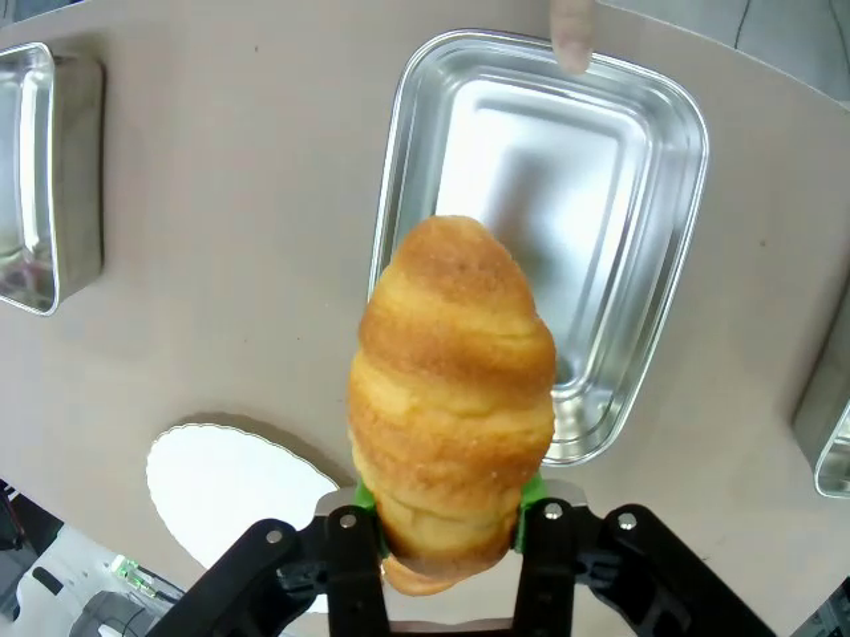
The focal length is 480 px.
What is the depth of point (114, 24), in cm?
22.3
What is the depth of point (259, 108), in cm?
23.6
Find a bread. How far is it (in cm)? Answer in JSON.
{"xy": [450, 385], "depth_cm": 9.6}
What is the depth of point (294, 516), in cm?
34.7
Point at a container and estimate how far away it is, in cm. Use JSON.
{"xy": [591, 199], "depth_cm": 22.4}
